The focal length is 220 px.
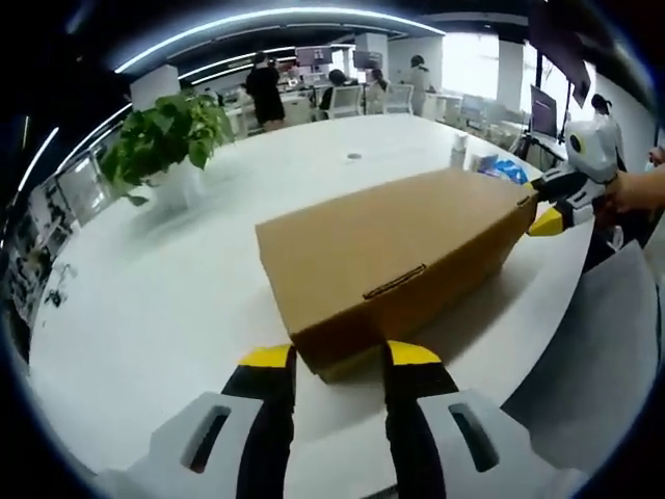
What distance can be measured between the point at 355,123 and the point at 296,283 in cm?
99.9

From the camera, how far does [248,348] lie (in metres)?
0.210

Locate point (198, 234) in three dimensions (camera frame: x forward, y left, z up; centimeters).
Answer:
(36.7, 27.9, 2.6)

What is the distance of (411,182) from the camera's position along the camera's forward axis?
0.740 feet

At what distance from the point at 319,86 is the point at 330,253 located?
3.301m

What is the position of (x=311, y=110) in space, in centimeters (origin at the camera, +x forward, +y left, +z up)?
(265.3, 42.0, 193.2)

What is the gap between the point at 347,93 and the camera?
86.70 inches

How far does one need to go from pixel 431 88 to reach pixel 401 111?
5.992 feet

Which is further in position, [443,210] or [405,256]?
[443,210]

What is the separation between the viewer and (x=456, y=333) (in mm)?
207

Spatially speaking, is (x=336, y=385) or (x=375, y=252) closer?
(x=375, y=252)

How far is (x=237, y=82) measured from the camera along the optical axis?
425.6 cm

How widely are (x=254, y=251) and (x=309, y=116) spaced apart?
3.038 metres

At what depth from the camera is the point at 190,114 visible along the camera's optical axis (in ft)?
1.143

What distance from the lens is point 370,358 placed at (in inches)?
7.83

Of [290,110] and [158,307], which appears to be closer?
[158,307]

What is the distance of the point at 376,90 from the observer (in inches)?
99.71

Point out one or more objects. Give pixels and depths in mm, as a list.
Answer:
- closed shoe box (400, 255): 125 mm
